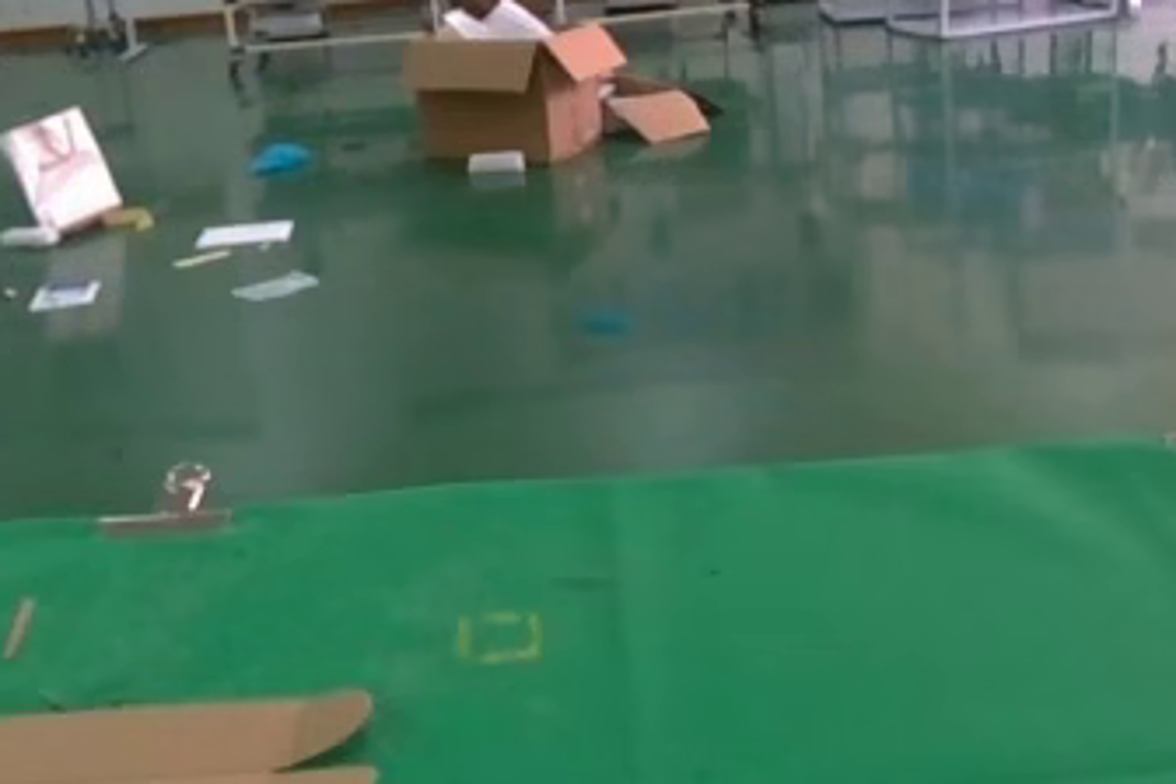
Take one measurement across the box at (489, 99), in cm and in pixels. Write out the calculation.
Actual span: about 60.0 cm
Edges: (417, 105), (598, 92)
Span in pixels = sqrt((598 - 417)^2 + (105 - 92)^2) = 181 px
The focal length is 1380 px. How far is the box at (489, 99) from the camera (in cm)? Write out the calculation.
Depth = focal length * actual span / span in pixels = 1380 * 60.0 / 181 = 457.5 cm
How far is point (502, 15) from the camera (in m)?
4.563
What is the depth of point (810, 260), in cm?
371.5
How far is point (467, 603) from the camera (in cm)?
66.5
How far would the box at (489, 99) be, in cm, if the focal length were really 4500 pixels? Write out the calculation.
Depth = focal length * actual span / span in pixels = 4500 * 60.0 / 181 = 1491.7 cm
